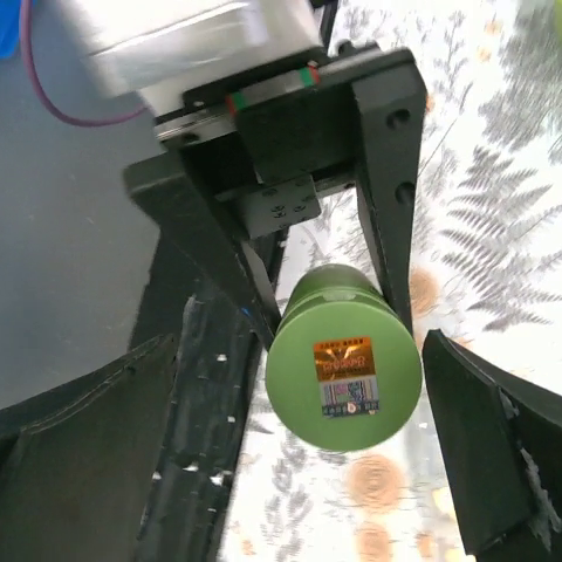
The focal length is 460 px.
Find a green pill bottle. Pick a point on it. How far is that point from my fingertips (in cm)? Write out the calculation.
Where the fingertips would meet: pixel (300, 345), depth: about 14.9 cm
Green pill bottle: pixel (344, 363), depth: about 14.6 cm
Ahead = object depth - fingertip depth = 14.6 - 14.9 = -0.3 cm
Right of the fingertips: about 1.4 cm
Down from the fingertips: about 0.5 cm
Distance = sqrt(ahead^2 + right^2 + down^2) = sqrt((-0.3)^2 + 1.4^2 + 0.5^2) = 1.5 cm
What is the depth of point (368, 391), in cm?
14.7
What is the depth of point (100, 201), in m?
0.482
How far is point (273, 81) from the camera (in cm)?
14.8
